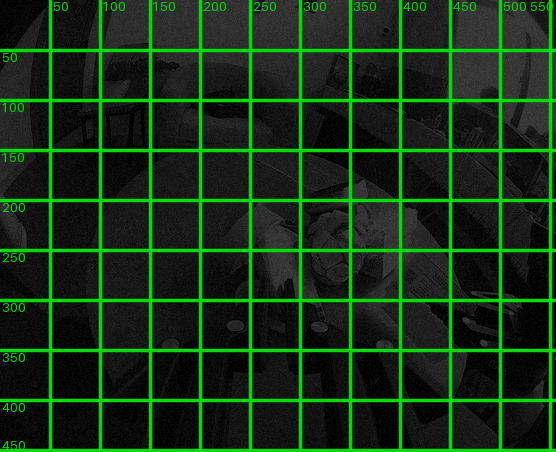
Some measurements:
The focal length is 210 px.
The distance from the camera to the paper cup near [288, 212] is 22.6 centimetres.
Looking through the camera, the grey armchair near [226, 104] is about 105.5 centimetres away.
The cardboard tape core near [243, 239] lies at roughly 13.7 centimetres from the camera.
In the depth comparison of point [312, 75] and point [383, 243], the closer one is point [383, 243].
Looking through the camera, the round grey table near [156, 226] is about 17.6 centimetres away.
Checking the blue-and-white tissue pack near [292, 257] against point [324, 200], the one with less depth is the blue-and-white tissue pack near [292, 257].
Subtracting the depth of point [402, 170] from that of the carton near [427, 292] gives -114.8 centimetres.
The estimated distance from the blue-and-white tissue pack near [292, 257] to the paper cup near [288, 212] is 8.7 centimetres.
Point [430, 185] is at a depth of 92.8 centimetres.
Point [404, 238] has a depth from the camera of 19.6 centimetres.
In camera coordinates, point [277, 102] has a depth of 98.6 centimetres.
